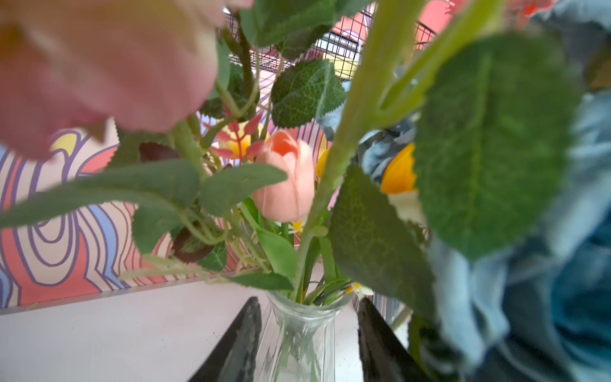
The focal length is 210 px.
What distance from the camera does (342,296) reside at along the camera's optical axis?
0.607 ft

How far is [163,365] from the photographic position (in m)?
0.28

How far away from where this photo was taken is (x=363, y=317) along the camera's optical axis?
0.268 feet

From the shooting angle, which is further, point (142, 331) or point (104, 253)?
point (104, 253)

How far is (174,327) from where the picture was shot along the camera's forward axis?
1.067 feet

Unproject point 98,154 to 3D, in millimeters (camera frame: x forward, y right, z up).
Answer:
(330, -322, 48)

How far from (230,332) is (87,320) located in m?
0.41

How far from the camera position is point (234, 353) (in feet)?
0.22

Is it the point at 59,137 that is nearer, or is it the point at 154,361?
the point at 154,361

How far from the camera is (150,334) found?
31.1 cm

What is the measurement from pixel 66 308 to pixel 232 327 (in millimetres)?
440

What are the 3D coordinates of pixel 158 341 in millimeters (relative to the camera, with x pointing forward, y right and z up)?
(304, -211, -206)

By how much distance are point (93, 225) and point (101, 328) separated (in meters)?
0.15

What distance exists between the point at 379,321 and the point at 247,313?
0.05 metres

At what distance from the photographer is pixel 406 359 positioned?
0.209 feet

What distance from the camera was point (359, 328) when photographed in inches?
3.42

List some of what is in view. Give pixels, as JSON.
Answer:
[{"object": "glass vase", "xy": [297, 350]}]

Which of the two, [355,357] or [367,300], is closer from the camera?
[367,300]
